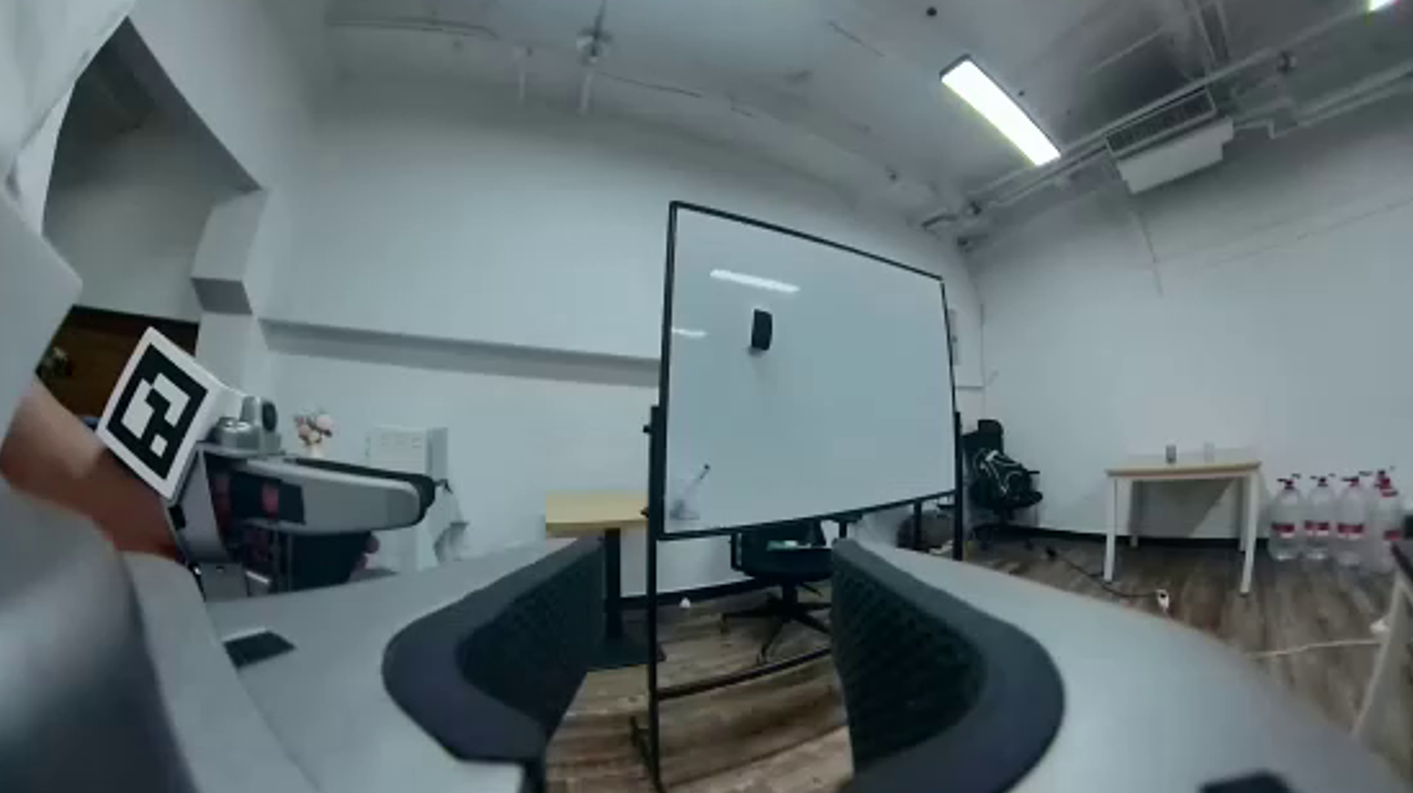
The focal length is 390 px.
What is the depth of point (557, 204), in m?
2.183
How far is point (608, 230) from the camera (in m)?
2.298
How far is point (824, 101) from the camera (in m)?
2.509
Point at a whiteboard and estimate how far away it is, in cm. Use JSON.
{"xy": [809, 374], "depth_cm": 117.3}
